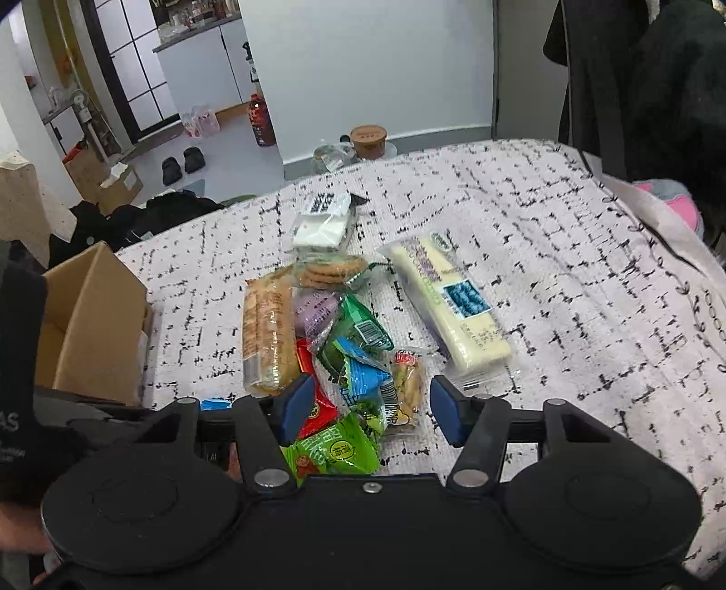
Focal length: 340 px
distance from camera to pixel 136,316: 26.5 cm.
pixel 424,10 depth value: 89.3 cm.
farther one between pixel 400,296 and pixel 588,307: Pixel 400,296.
